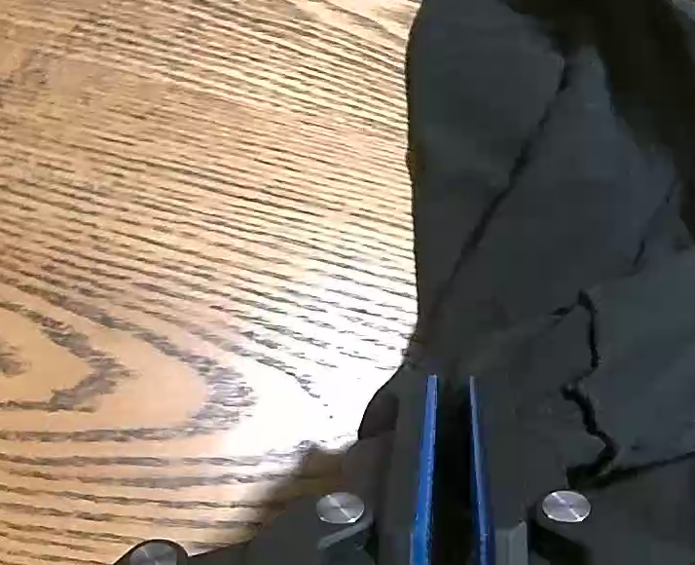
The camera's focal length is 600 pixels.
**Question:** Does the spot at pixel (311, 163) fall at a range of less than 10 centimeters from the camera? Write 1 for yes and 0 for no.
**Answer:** 0

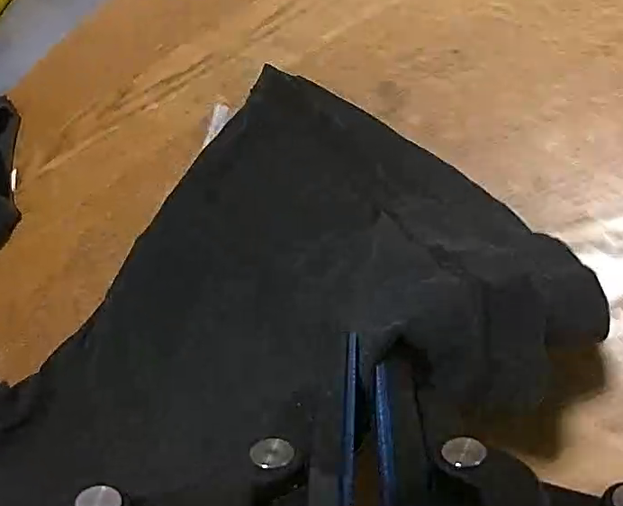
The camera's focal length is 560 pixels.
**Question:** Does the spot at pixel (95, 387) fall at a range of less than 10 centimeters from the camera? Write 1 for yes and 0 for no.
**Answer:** 0

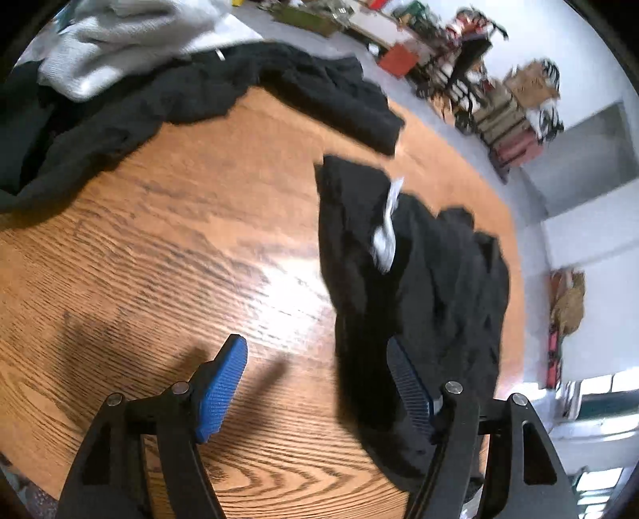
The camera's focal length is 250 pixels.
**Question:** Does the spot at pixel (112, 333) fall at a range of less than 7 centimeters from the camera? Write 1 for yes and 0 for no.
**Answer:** 0

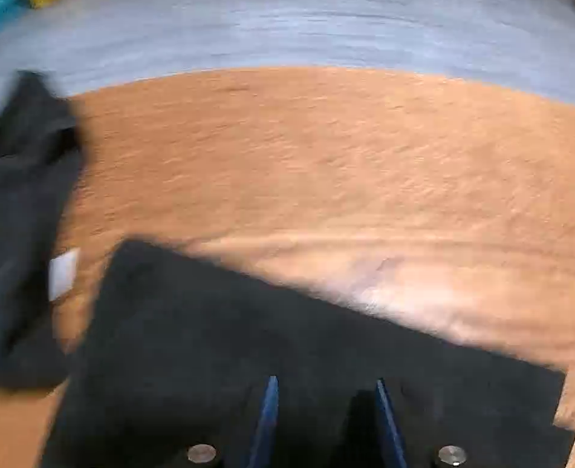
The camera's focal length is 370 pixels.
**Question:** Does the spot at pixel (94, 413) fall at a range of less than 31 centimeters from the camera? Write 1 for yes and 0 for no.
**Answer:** 1

